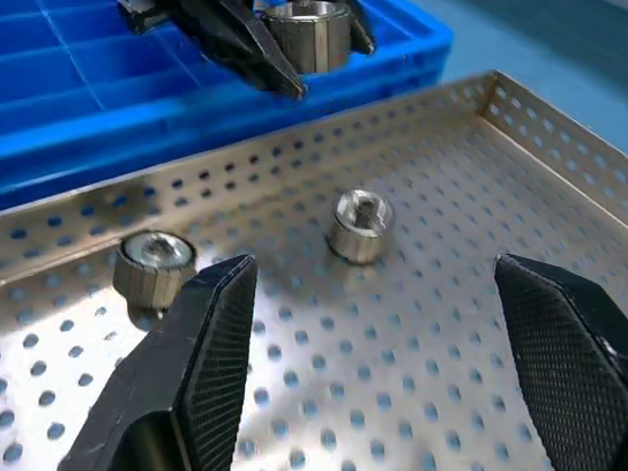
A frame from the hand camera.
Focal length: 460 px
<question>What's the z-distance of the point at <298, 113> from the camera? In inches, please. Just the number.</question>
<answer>10.6</answer>
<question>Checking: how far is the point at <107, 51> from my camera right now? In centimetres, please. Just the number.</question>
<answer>31.8</answer>
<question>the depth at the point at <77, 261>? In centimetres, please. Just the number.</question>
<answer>22.7</answer>
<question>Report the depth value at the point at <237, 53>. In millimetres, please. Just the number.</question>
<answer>185</answer>
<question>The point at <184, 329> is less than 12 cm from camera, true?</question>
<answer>yes</answer>
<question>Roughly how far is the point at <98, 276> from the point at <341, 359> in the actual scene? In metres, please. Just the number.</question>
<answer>0.124</answer>
